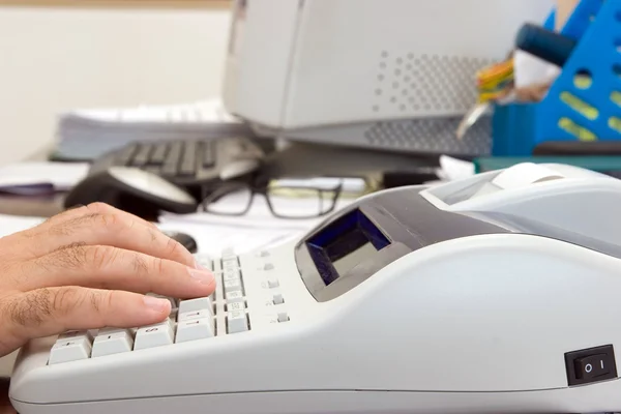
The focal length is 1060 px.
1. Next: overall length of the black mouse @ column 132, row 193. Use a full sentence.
The longest side of the black mouse @ column 132, row 193 is approximately 0.117 m.
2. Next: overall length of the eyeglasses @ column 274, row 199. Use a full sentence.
The longest side of the eyeglasses @ column 274, row 199 is approximately 0.139 m.
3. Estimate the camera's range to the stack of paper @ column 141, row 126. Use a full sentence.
The range from the camera to the stack of paper @ column 141, row 126 is 1.404 m.
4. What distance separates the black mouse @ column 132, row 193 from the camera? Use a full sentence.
The camera is separated from the black mouse @ column 132, row 193 by 1.005 m.
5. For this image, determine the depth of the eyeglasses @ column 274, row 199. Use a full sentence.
The distance from the camera to the eyeglasses @ column 274, row 199 is 1.091 m.
